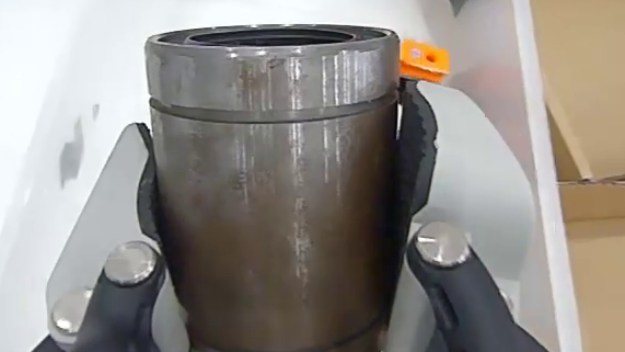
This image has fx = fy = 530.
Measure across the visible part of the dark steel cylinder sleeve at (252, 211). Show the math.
Actual span ≈ 4.8 cm
Opposite edges: (157, 211), (395, 211)
Span in pixels = 395 - 157 = 238 px
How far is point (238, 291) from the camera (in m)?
0.10
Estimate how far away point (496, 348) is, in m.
0.07
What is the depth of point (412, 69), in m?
0.28
